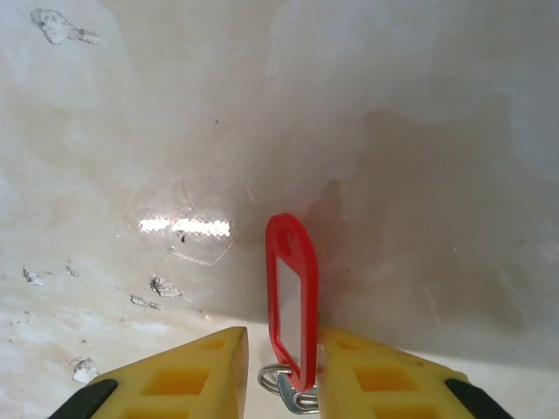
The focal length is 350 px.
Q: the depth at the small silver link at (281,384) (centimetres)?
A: About 10.7 centimetres.
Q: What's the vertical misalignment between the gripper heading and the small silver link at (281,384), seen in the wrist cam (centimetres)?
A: Down by 2.2 centimetres.
